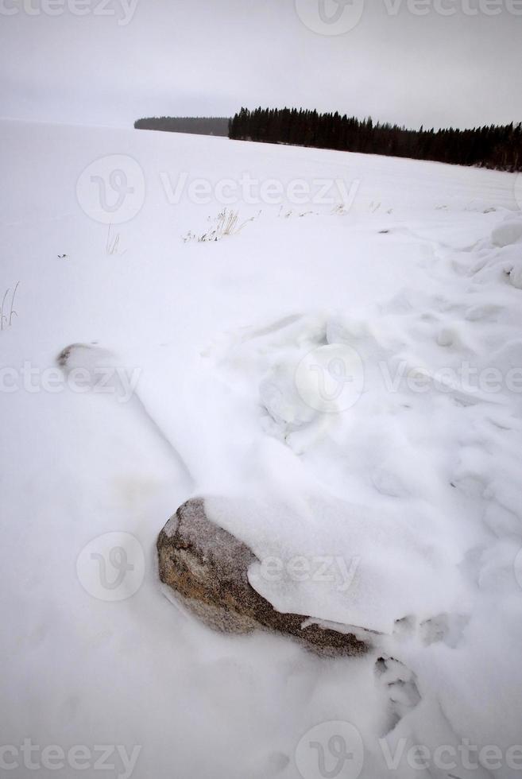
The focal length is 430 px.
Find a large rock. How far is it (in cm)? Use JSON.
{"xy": [229, 586], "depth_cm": 137.0}
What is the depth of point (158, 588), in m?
1.470
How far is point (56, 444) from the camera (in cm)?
190.3
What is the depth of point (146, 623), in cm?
139.8
